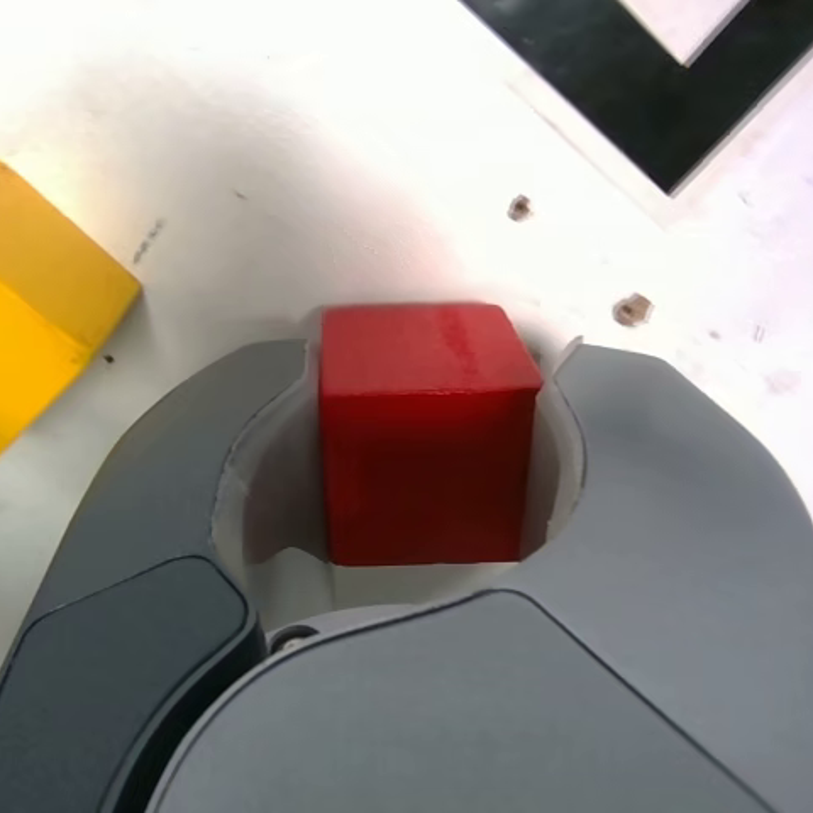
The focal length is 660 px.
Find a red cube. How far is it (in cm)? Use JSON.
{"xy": [427, 385], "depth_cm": 11.3}
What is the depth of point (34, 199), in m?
0.14
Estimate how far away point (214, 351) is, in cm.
16.1
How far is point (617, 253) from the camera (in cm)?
15.0
